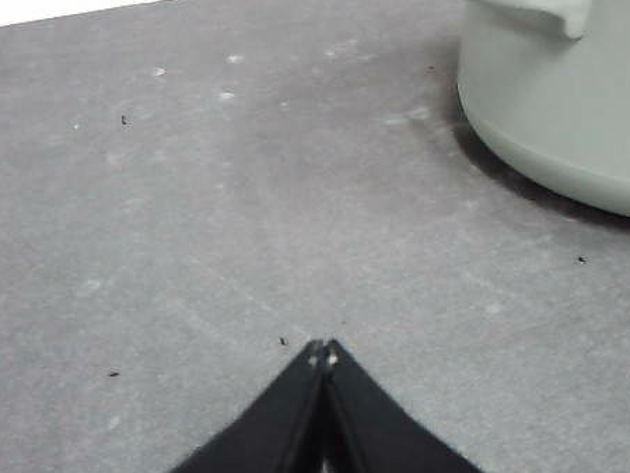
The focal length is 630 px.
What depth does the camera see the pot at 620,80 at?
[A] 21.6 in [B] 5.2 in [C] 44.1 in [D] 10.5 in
[D] 10.5 in
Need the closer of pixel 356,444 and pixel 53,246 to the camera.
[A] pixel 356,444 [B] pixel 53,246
[A] pixel 356,444
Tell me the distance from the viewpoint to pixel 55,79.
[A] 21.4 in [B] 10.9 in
[A] 21.4 in
